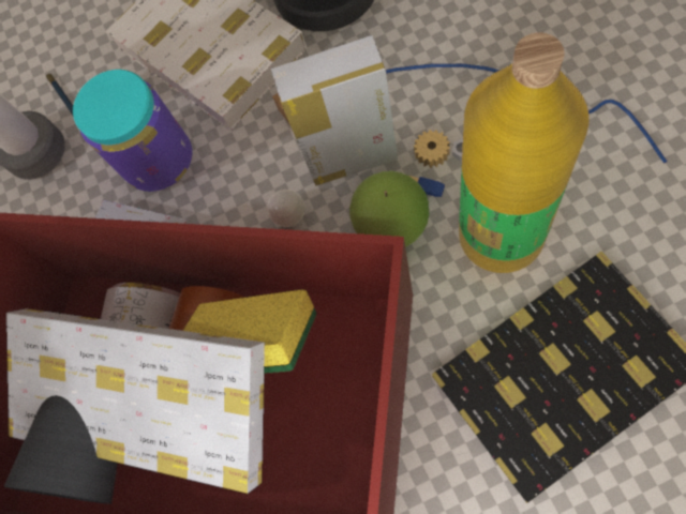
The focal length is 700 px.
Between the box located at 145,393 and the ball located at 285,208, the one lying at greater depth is the ball.
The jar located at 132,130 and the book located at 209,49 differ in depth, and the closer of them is the jar.
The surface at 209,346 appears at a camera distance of 50.9 cm.
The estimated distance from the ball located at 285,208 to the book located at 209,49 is 22.8 cm.
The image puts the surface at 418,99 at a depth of 78.9 cm.
